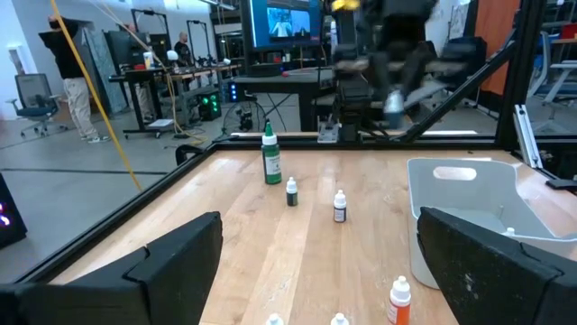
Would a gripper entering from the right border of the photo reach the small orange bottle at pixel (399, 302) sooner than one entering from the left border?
Yes.
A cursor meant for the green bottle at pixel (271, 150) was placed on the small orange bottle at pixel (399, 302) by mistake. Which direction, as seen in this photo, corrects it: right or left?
Left.
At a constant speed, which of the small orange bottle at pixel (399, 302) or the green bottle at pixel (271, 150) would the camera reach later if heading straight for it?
The green bottle.
